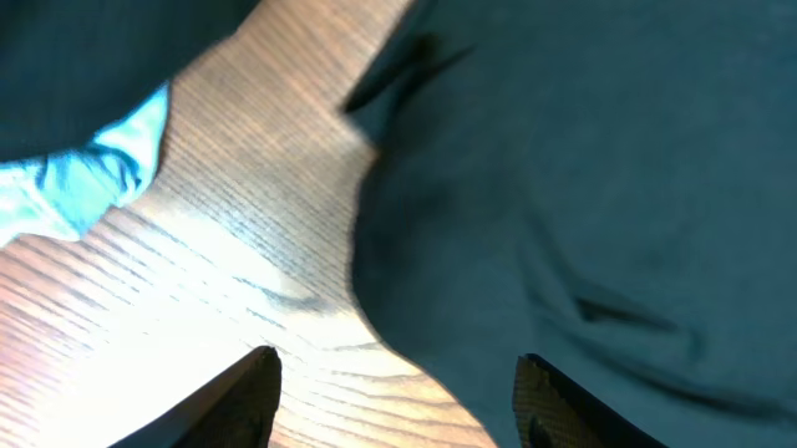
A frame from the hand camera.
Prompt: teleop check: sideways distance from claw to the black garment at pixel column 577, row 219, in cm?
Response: About 8.2 centimetres right, I think.

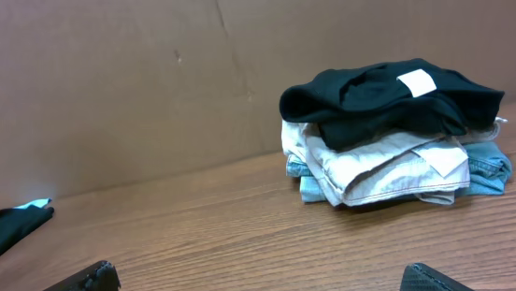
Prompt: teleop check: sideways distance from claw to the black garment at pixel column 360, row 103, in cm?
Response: About 11.2 centimetres right, I think.

